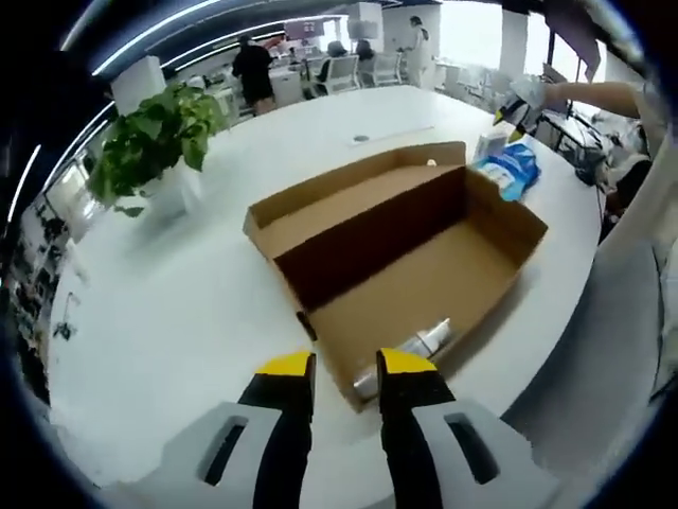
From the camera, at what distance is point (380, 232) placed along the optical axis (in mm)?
265

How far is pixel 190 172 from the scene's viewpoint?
402mm

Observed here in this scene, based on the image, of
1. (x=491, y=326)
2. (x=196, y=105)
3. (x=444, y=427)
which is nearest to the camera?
(x=444, y=427)

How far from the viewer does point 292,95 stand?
7.943 ft

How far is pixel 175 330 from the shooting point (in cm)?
25.1

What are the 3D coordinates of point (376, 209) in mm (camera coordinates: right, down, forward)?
(32, -46, 237)

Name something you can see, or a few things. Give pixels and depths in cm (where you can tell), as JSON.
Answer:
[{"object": "shoe box", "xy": [408, 255], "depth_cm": 29.4}, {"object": "potted plant", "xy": [154, 143]}, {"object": "white tabletop", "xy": [191, 287], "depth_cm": 29.6}, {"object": "clear bottle", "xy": [427, 341]}]

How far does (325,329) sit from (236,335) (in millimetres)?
118

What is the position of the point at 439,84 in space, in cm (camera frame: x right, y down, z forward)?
(191.3, -349.3, 338.6)

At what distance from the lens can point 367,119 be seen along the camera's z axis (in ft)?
2.045

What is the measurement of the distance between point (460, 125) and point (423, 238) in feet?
1.794

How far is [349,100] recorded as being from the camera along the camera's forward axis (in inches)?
31.45

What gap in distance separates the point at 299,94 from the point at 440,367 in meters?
3.284

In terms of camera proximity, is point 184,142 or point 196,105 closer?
point 184,142

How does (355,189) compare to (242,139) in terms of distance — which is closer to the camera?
(355,189)

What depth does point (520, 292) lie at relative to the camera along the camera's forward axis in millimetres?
239

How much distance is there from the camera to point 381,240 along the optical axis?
27.4 cm

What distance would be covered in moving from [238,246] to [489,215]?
1.291 ft
